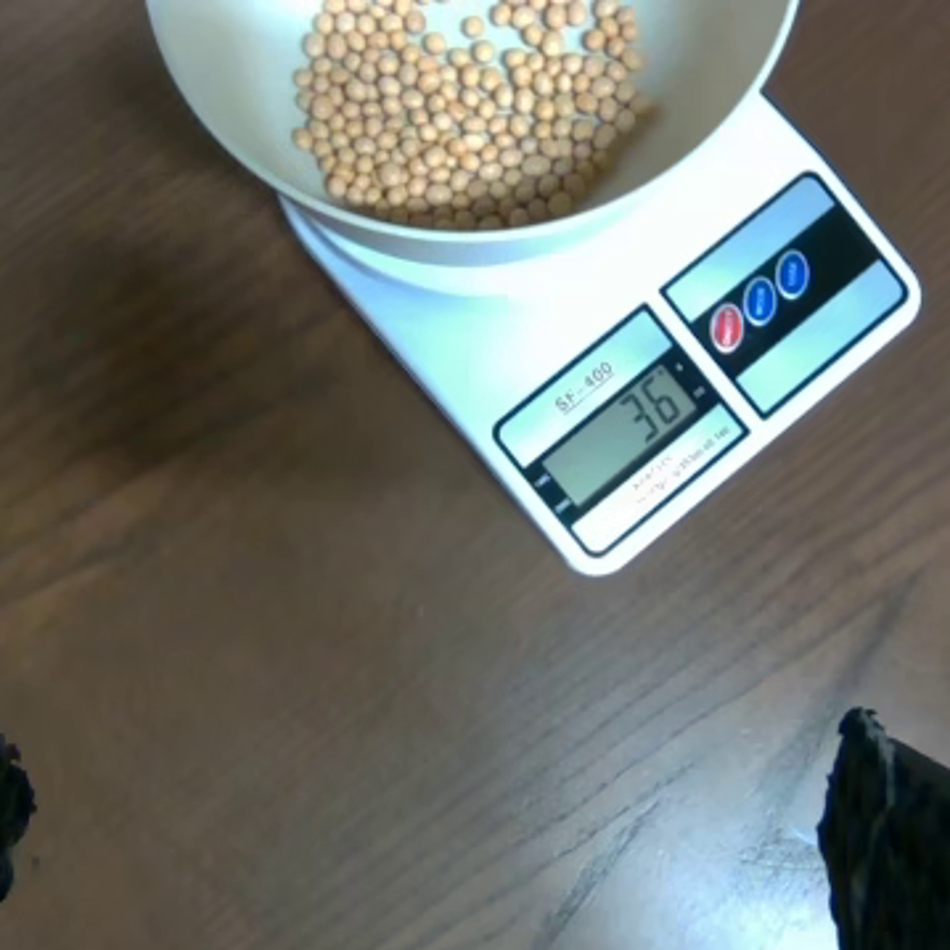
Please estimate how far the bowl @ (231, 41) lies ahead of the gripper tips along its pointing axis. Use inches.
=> 8.5 in
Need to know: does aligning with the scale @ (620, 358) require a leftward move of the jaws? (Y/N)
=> N
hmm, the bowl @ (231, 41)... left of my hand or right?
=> Left
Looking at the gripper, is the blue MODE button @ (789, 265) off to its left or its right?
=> Right
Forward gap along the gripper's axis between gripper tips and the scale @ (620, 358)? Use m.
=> 0.203 m
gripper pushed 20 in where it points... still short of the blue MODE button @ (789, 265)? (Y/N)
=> N
